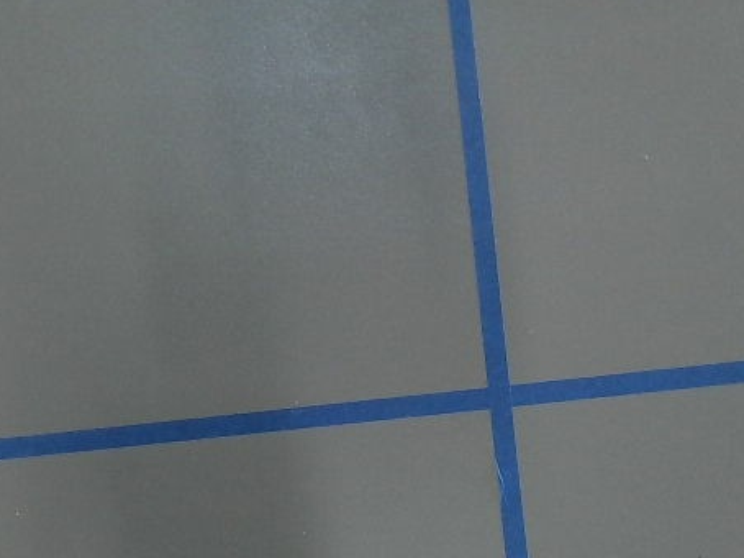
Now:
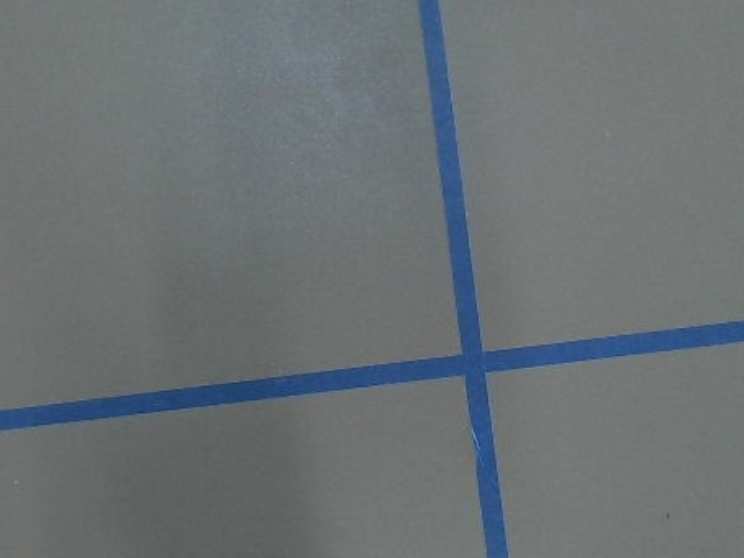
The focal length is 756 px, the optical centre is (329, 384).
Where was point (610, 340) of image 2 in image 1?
[643, 375]
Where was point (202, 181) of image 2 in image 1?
[216, 198]
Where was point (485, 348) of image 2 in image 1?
[513, 381]
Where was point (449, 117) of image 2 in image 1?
[478, 135]
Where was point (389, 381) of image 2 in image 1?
[410, 414]
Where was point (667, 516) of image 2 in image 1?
out of view
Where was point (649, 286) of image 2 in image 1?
[685, 319]
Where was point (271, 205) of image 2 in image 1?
[288, 226]
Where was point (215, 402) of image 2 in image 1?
[227, 433]
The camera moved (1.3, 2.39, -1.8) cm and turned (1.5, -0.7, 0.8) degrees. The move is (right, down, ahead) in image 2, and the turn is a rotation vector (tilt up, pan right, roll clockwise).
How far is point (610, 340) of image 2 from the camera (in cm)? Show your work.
Same point in image 1: (643, 375)
Lens distortion: small
With the camera's turn undone = (643, 375) rotated by (-1.5, 0.7, -0.8) degrees = (654, 390)
Disparity in y = 390 − 340 = 50 px
Pixels from centre = 390 − 384 = 6 px
Depth = (focal length × move down − pixels from centre × move ahead) ÷ disparity = (756 × 2.39 − 6 × (-1.8)) ÷ 50 = (1806.84 − (-10.8)) ÷ 50 = 1817.64 ÷ 50 = 36.4 cm
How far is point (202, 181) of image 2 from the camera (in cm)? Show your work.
Same point in image 1: (216, 198)
Lens distortion: small
With the camera's turn undone = (216, 198) rotated by (-1.5, 0.7, -0.8) degrees = (224, 221)
Disparity in y = 221 − 181 = 40 px
Pixels from centre = 221 − 384 = -163 px
Depth = (focal length × move down − pixels from centre × move ahead) ÷ disparity = (756 × 2.39 − (-163) × (-1.8)) ÷ 40 = (1806.84 − 293.4) ÷ 40 = 1513.44 ÷ 40 = 37.8 cm
